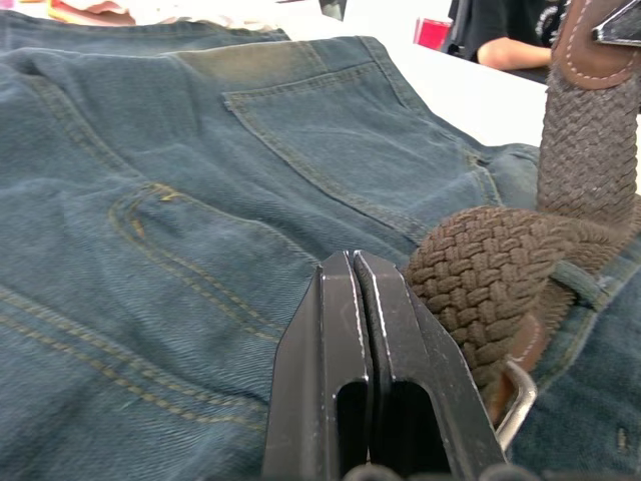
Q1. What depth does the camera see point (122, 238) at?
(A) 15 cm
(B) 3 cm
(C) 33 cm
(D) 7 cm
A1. (A)

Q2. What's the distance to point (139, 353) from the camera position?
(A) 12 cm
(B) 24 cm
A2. (A)

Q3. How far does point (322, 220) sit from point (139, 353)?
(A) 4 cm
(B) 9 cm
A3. (B)

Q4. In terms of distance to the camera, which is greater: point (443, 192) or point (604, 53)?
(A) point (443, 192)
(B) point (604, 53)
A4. (A)

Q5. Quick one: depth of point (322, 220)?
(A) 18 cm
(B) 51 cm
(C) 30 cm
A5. (A)

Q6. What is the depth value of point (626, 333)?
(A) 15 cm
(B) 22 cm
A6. (A)

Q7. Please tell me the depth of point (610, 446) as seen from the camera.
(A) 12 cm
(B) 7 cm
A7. (A)

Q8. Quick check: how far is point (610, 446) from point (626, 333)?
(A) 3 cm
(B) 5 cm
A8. (B)

